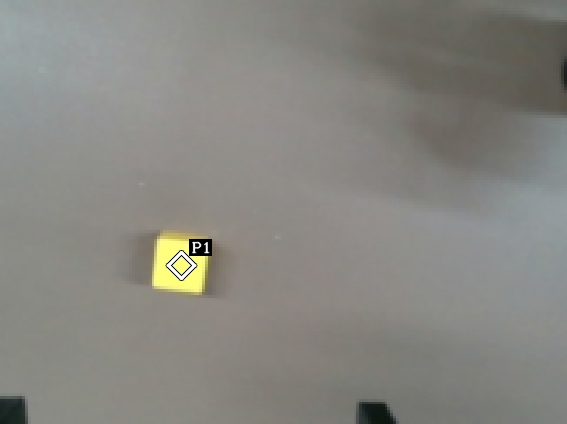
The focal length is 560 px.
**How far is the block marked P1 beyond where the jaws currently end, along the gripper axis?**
Around 37.6 cm to go.

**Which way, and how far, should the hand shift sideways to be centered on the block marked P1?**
3.7 cm left to line up with the block marked P1.

